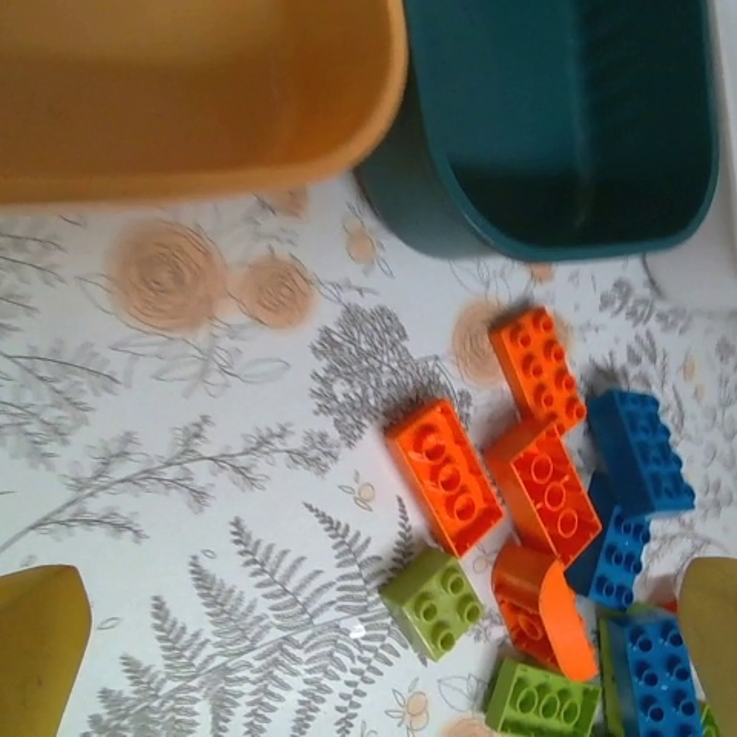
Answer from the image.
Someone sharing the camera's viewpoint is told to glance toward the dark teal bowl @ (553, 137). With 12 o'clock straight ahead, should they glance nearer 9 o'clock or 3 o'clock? 3 o'clock
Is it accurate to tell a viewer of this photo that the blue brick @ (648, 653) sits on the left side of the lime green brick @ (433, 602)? no
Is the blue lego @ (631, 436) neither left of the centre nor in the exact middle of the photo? yes
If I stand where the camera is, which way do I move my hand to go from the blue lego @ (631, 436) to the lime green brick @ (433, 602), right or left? left
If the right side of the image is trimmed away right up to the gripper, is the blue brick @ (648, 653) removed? yes
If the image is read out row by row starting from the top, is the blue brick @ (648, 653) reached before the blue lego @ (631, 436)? no
